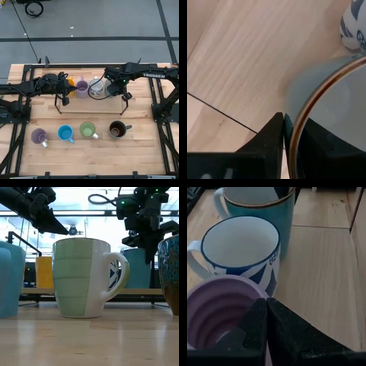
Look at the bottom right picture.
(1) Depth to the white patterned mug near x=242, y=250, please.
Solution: ~22 cm
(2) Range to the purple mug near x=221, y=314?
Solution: ~22 cm
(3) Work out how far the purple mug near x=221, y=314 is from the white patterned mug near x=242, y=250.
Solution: ~7 cm
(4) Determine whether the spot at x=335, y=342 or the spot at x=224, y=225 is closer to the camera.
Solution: The spot at x=335, y=342
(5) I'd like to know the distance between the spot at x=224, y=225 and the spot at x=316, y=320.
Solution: ~16 cm
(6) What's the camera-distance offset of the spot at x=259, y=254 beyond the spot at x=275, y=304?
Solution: ~11 cm
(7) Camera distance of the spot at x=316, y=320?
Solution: ~29 cm
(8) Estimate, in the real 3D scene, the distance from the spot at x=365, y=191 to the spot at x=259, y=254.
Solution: ~46 cm
